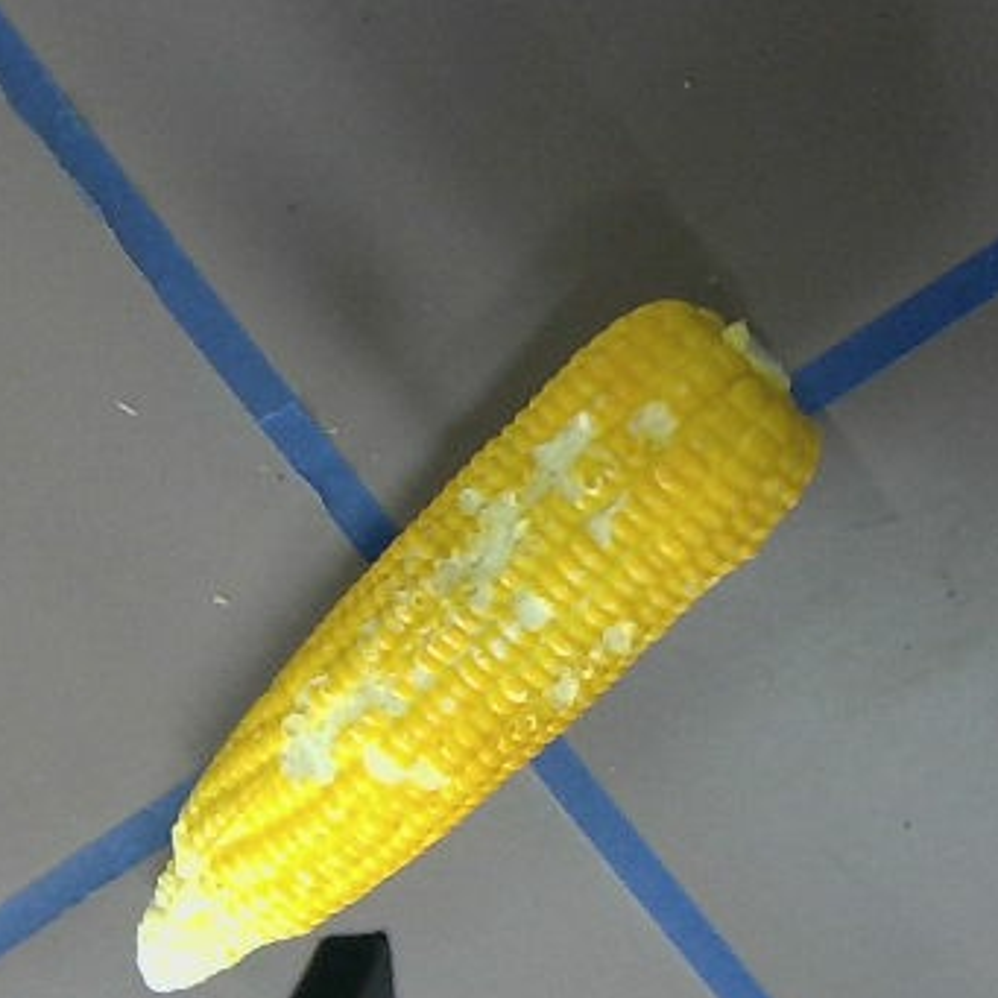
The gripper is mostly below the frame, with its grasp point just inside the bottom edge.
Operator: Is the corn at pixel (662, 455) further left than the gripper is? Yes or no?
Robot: Yes.
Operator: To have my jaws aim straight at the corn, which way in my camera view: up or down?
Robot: Up.
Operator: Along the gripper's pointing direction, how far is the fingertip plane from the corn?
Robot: 8.2 centimeters.
